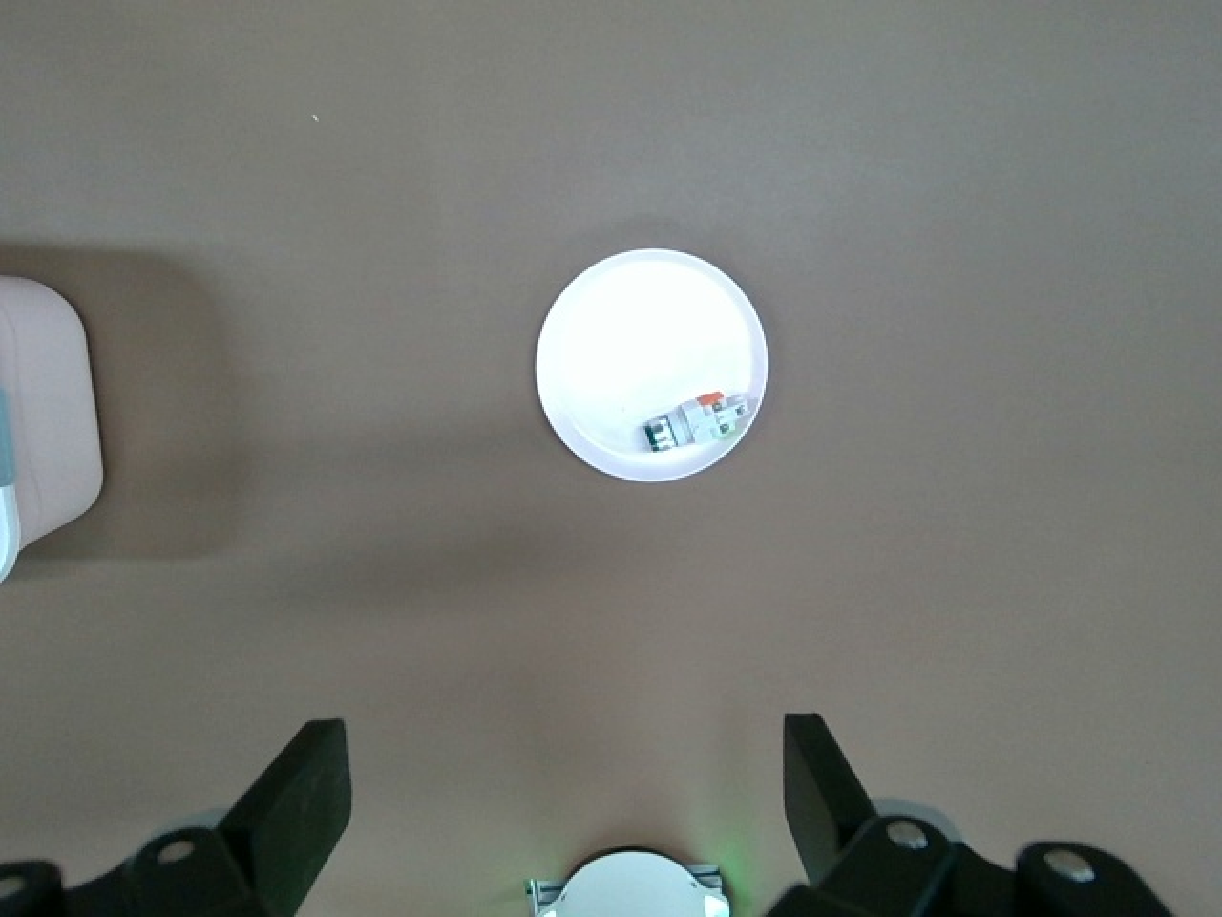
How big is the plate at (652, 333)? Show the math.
Physical size ≈ 18.4 cm
Edge pixels: (652, 249), (652, 480)
Apparent size = 480 − 249 = 231 px
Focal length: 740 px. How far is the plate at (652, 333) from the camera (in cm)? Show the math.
Distance from the camera = focal length × physical size ÷ apparent size = 740 × 18.4 ÷ 231 = 58.9 cm
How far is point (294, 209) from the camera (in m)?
0.573
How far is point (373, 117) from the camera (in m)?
0.560
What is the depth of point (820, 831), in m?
0.123
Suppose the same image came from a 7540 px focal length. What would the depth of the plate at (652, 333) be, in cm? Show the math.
Distance from the camera = focal length × physical size ÷ apparent size = 7540 × 18.4 ÷ 231 = 600.6 cm
